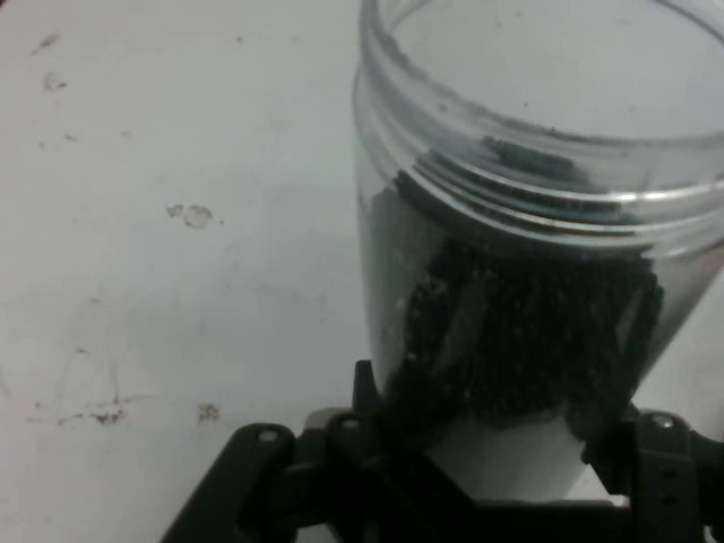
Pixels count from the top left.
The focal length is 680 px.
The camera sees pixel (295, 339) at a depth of 10.8 inches.
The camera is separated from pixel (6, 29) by 15.4 inches.
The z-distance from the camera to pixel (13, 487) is 9.5 inches.
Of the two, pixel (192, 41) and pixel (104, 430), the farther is pixel (192, 41).
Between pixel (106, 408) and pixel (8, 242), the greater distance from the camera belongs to pixel (8, 242).
